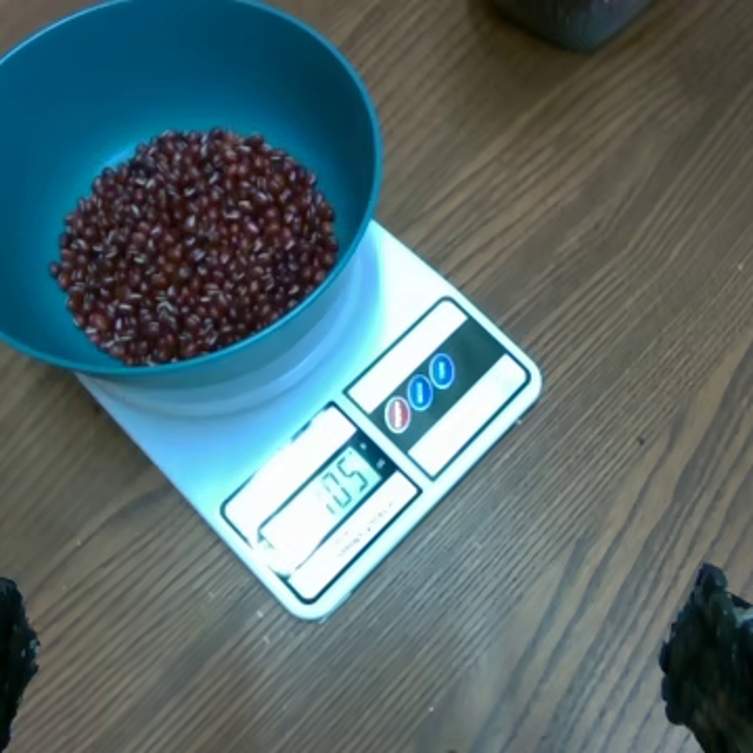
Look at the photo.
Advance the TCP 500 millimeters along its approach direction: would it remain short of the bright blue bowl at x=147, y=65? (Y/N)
N
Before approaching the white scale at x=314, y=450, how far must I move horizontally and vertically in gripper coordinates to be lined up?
The gripper should go 2.0 centimeters left and 8.4 centimeters down.
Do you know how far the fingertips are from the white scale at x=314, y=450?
About 19.9 centimeters straight-line.
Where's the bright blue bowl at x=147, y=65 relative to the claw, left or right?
I'd say left.
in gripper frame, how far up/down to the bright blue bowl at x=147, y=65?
It's 6.5 centimeters up.
